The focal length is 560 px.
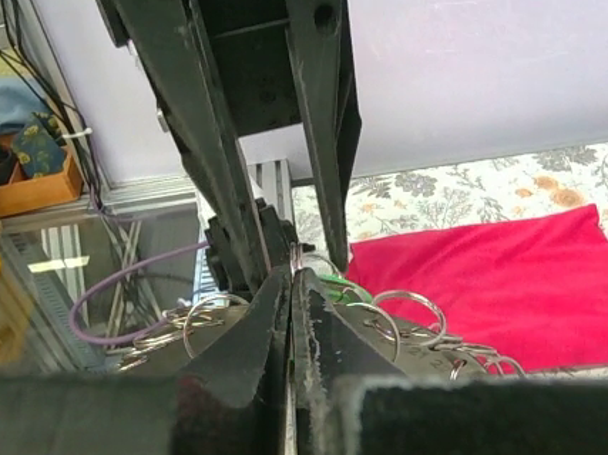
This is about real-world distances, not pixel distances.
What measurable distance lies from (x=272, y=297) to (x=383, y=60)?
2.348ft

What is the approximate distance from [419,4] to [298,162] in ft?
0.961

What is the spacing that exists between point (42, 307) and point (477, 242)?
0.543 meters

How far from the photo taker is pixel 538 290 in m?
0.599

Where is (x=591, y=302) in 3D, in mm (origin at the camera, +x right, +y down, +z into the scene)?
(295, 76, 574)

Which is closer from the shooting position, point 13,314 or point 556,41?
point 13,314

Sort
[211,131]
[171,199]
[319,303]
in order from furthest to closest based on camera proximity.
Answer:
[171,199] → [211,131] → [319,303]

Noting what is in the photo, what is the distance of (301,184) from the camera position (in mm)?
870

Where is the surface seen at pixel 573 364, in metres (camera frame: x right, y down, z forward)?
(0.256, 0.130, 0.534)

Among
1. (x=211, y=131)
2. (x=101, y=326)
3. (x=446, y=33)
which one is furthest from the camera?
(x=446, y=33)

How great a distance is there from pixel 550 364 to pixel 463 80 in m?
0.439

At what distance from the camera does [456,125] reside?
33.64 inches

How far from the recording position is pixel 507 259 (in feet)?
2.109

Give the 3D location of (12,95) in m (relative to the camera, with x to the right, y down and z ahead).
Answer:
(-0.517, -0.233, 0.966)

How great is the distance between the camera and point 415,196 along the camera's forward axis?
0.770 metres

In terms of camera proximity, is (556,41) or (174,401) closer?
(174,401)

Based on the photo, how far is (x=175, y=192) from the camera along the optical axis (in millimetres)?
849

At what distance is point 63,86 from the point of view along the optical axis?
0.752 m

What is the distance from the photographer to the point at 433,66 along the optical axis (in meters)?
0.789

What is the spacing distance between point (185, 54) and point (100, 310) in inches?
22.74

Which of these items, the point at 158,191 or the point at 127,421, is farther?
the point at 158,191

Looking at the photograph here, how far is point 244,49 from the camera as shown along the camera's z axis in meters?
0.191

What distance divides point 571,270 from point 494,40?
348mm
